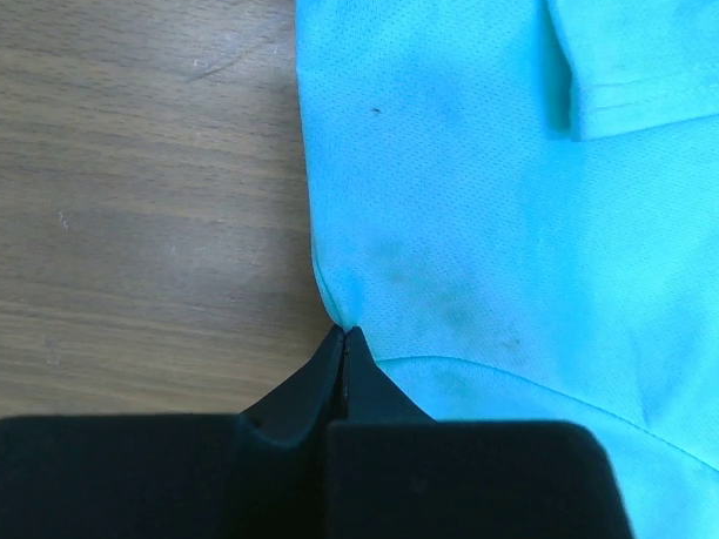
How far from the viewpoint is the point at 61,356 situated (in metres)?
0.163

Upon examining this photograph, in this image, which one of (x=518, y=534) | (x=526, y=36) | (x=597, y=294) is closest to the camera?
(x=518, y=534)

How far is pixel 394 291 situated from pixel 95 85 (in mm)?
109

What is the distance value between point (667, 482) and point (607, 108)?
147 millimetres

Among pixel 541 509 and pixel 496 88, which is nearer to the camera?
pixel 541 509

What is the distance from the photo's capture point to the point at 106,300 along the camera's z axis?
0.157m

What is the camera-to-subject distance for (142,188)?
14.5cm

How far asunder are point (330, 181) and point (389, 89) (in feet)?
0.104

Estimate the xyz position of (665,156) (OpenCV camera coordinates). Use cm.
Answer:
(9.8, -3.6, 14.6)

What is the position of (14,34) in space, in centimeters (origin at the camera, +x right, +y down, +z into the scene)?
(-9.7, -6.6, 13.1)

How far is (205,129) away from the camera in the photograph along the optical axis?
0.462 ft

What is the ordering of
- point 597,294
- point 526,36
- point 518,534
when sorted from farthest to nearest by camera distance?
point 597,294 > point 526,36 > point 518,534

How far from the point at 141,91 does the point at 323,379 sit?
103 mm

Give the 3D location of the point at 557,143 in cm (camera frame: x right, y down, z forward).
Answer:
(6.1, -3.9, 14.2)

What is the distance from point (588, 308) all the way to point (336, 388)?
105mm

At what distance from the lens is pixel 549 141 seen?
0.142 meters

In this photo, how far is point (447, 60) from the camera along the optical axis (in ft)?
0.434

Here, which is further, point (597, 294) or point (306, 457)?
point (597, 294)

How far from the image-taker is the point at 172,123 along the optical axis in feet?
0.458

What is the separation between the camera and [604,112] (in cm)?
13.4

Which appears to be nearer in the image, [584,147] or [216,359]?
[584,147]

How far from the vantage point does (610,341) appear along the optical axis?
16.2 centimetres

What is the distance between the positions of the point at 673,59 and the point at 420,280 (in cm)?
9.9
